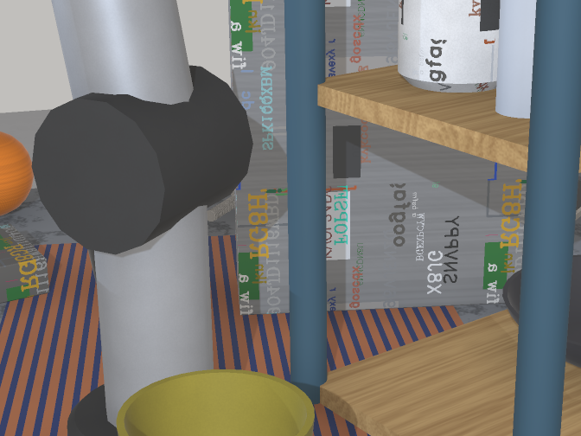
Say how far point (482, 415) is from point (129, 258). Answer in centimetres. -> 22.0 cm.
If I'm looking through this camera, how far away is point (511, 427)? Answer in centimetres. -> 62.5 cm.
depth from camera for point (138, 62)
Answer in centimetres. -> 51.9 cm.
Find the depth of point (68, 125). Answer in centimetres. -> 52.2 cm.
Let me know the depth of point (328, 262). Answer in centimetres. -> 78.4 cm.
Estimate the camera's range to point (482, 415). Answer in centimetres. -> 63.8 cm.
What's the z-distance of point (253, 416) from the camera? Answer in centimetres. -> 49.1 cm.
